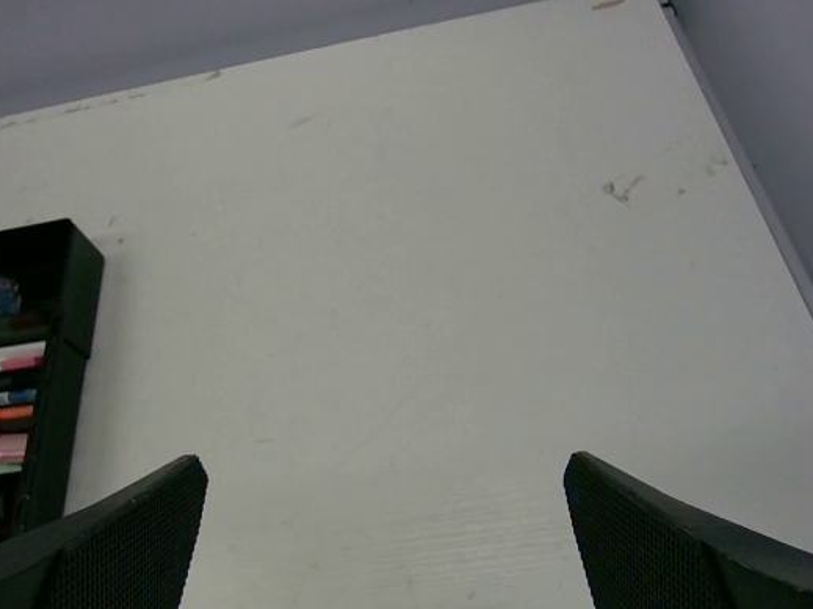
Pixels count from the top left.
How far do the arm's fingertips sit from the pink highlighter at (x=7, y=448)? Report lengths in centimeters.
41.5 cm

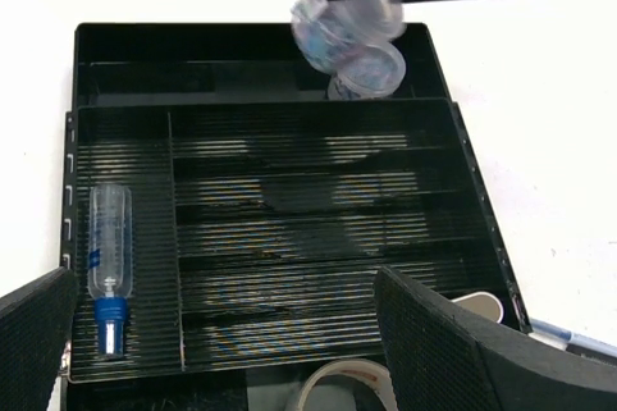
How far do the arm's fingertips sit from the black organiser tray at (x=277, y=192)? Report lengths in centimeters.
28.3 cm

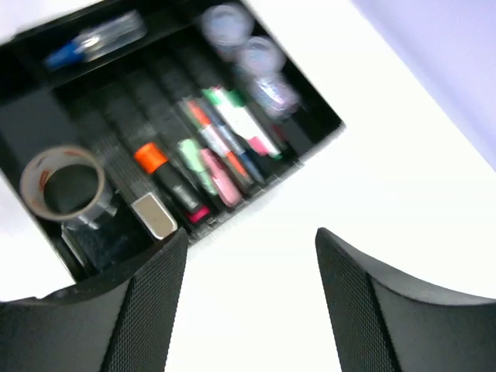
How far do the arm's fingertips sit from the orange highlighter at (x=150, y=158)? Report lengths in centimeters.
26.8 cm

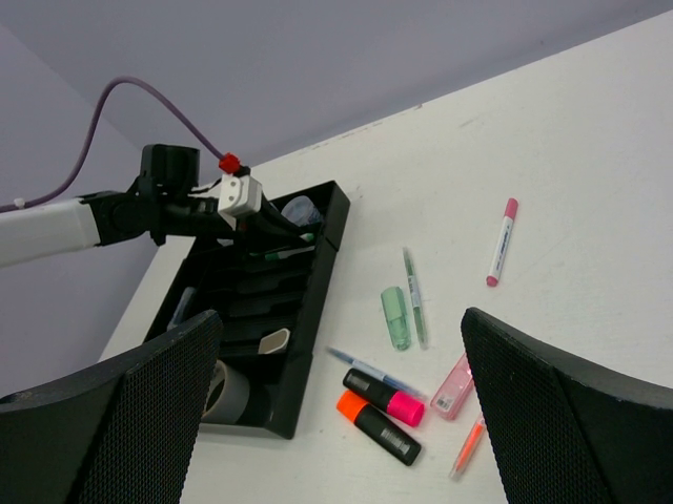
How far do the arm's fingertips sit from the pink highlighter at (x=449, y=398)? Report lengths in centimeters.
29.7 cm

